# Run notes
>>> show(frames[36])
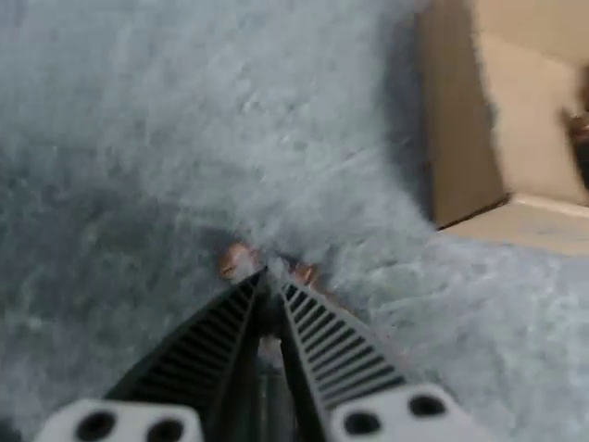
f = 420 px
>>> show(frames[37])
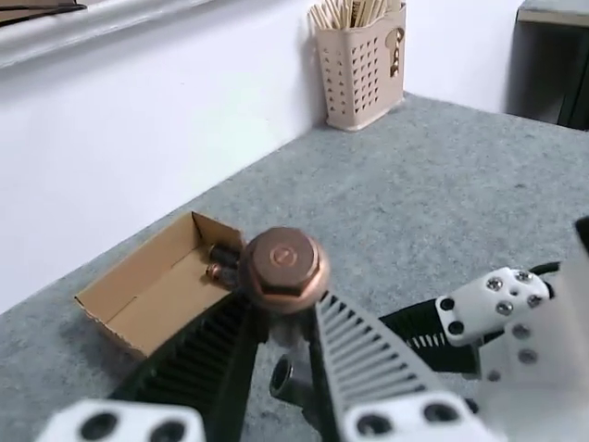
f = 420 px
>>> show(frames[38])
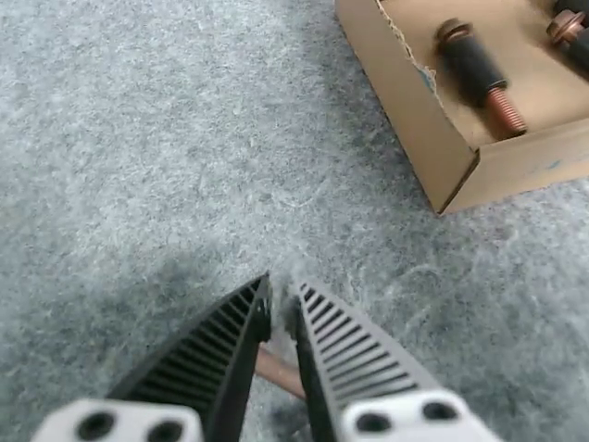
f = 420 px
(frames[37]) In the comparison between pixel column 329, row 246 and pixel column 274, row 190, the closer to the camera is pixel column 329, row 246.
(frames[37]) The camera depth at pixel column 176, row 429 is 7 cm.
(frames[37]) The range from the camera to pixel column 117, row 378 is 39 cm.
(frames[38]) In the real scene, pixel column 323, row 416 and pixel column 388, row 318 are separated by 10 cm, point to point.
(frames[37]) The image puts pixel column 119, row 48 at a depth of 46 cm.
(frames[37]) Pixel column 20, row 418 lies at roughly 37 cm from the camera.
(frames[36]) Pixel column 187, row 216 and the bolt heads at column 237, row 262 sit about 3 cm from each other.
